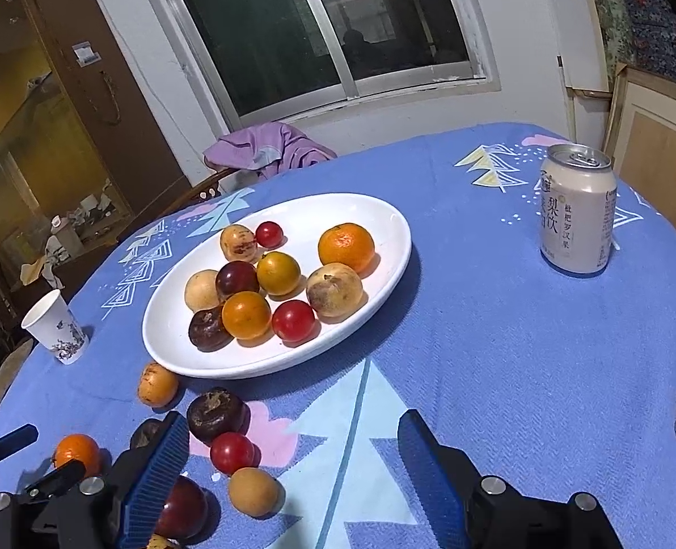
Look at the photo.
**Depth-wise, which is further back, pixel [324, 329] or pixel [316, 118]?**
Pixel [316, 118]

**Are the camera and pixel [448, 106] separated by more than 100 inches? (Y/N)**
N

**Tell me which of pixel [35, 308] and pixel [40, 204] is more distant from the lens.**
Pixel [40, 204]

**What distance separates pixel [149, 546] from the camera? No need to be exact.**
5 inches

**Pixel [50, 461] is how far from the camera? No need to be exact.**
9 inches

**Judging from the image, how far is pixel [316, 118] from pixel [40, 204]? No need to be exact.**
58 inches

**distance from pixel [50, 461] to pixel [448, 106]? No need to be exact.**
57 inches

